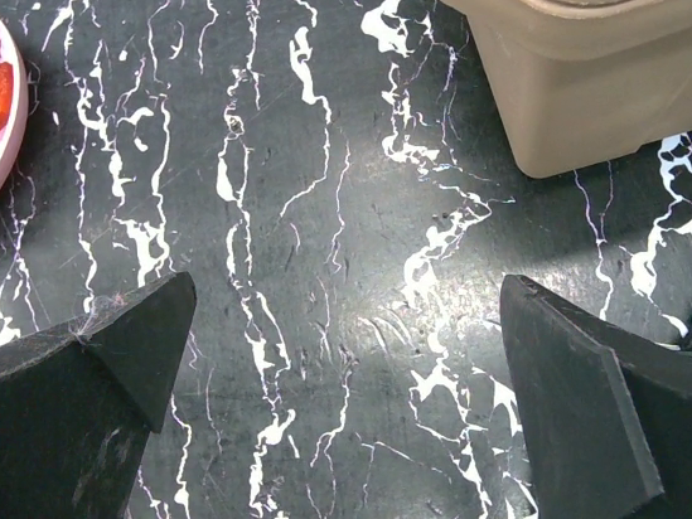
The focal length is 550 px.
**If this photo were printed on thin paper and viewed from the back against a light, which side would the tan toolbox located at (664, 22) be on, right or left?**
left

**Swinging the camera to the right, is the tan toolbox located at (664, 22) lost from view earlier or later than the middle of the current shot?**
later

